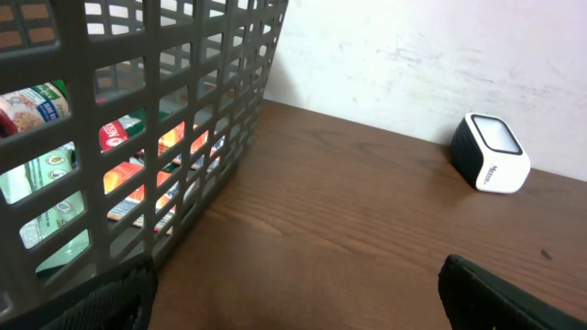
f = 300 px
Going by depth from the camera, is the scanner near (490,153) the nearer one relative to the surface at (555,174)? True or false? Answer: True
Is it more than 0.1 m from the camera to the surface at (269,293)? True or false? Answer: True
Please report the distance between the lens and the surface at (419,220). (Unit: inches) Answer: 15 in
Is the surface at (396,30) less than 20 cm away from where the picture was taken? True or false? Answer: False
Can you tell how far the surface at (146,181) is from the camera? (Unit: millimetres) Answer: 164 mm
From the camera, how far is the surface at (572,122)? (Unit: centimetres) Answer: 54 cm
